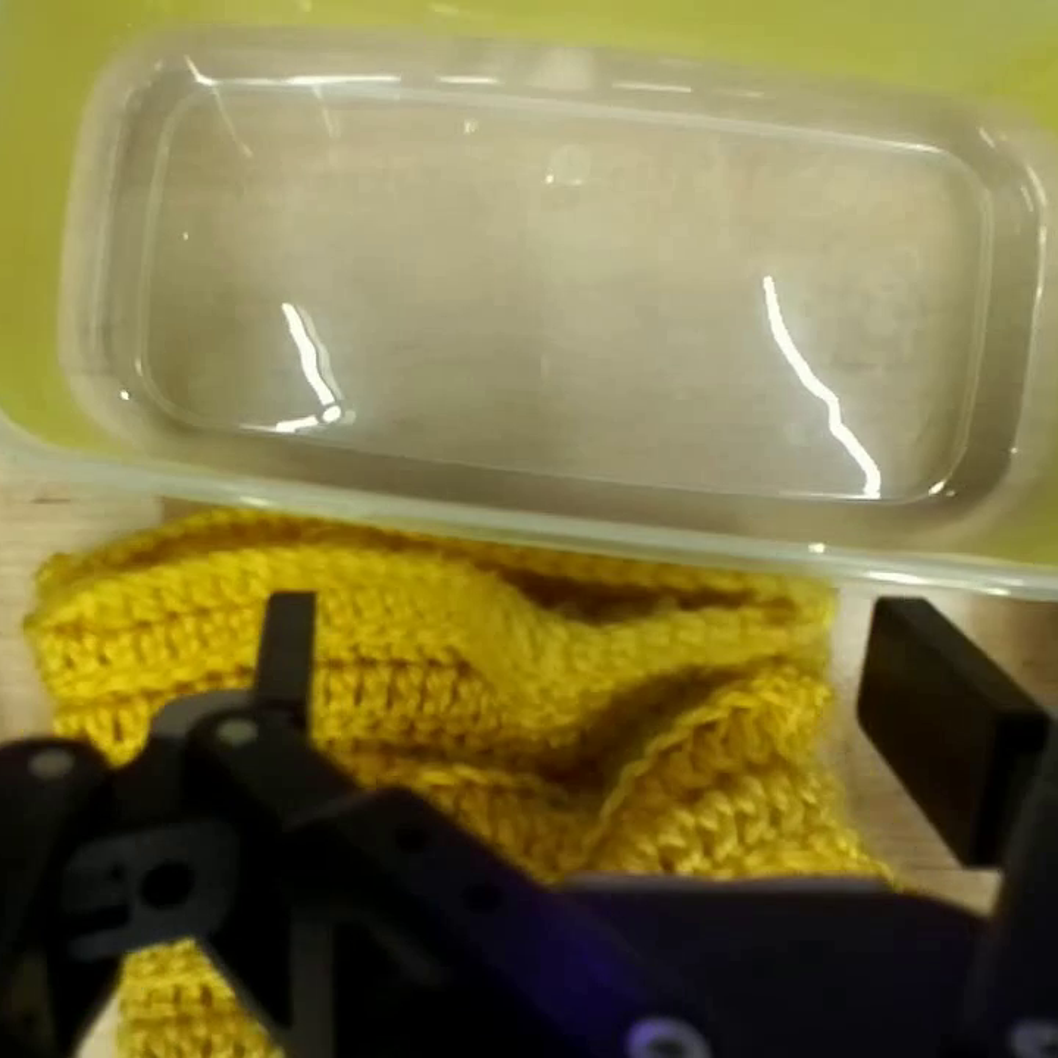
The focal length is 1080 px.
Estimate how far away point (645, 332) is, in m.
0.254
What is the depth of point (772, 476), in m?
0.253
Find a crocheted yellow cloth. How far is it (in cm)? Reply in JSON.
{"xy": [428, 704], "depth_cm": 22.4}
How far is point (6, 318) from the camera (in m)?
0.222
